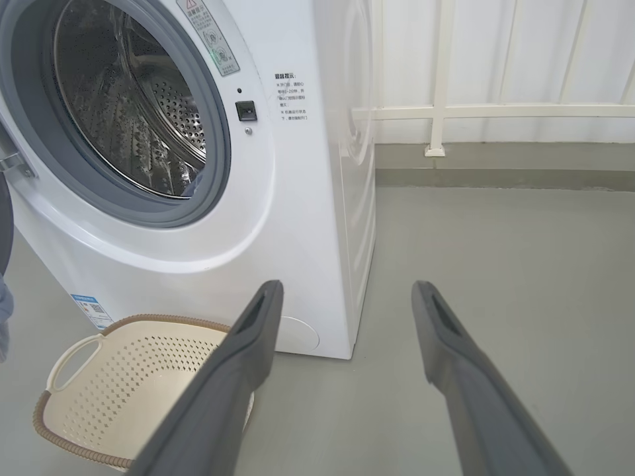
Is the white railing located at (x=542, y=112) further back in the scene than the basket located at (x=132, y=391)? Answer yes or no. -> yes
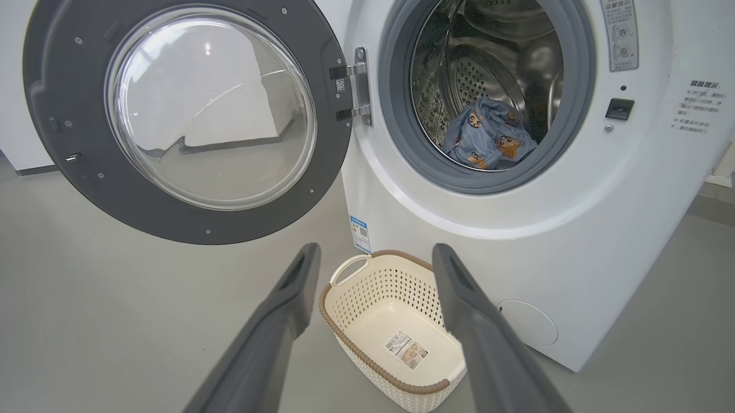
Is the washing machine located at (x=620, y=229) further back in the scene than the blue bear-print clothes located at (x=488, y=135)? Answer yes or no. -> no
